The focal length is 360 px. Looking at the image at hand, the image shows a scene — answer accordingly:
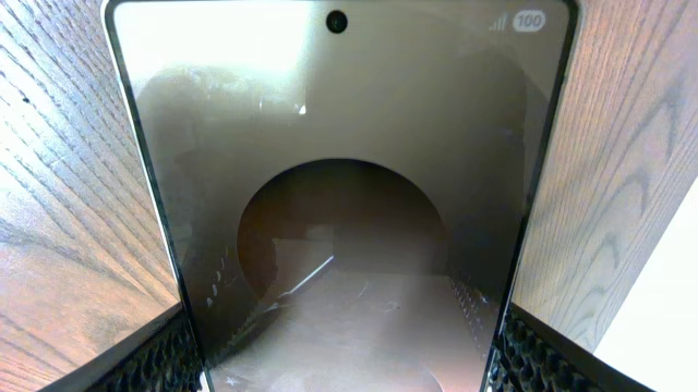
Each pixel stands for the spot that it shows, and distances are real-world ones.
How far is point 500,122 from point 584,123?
26.4cm

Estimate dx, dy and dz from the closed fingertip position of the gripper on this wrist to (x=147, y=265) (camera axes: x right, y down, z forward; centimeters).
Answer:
(-12.8, 1.0, 12.8)

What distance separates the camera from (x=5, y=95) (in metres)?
0.145

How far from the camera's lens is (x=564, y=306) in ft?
1.731

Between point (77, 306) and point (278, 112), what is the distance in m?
0.243

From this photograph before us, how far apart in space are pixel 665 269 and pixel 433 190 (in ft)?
2.070

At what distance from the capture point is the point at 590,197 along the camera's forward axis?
0.352 metres

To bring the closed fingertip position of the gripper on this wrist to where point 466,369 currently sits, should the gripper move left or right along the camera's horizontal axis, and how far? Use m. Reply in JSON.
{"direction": "right", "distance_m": 0.031}

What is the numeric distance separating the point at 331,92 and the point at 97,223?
0.627ft

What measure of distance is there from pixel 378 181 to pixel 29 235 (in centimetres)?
21.1

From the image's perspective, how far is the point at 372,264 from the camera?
0.079 meters

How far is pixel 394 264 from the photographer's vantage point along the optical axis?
79 mm

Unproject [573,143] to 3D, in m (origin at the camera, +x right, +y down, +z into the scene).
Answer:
(0.180, -0.044, 0.287)

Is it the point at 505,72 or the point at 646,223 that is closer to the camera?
the point at 505,72

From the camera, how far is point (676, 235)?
18.48 inches

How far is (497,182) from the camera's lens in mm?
70

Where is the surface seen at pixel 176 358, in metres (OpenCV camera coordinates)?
(-0.042, 0.038, 0.083)

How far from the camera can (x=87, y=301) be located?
8.86 inches

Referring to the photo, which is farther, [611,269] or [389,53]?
[611,269]

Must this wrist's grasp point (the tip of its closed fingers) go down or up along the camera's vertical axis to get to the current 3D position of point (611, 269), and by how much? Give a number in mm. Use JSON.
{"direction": "down", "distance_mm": 70}

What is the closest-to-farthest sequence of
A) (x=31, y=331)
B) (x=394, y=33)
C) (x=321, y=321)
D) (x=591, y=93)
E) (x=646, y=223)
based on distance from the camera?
(x=394, y=33) < (x=321, y=321) < (x=31, y=331) < (x=591, y=93) < (x=646, y=223)

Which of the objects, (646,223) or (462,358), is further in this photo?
(646,223)

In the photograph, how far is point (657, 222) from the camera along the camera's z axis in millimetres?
448

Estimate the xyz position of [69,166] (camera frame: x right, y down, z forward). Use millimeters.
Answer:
(-137, -15, 170)

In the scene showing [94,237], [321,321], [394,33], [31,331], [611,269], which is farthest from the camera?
[611,269]

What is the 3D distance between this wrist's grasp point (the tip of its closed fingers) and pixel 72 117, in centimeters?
15.5

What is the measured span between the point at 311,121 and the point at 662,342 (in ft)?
2.537
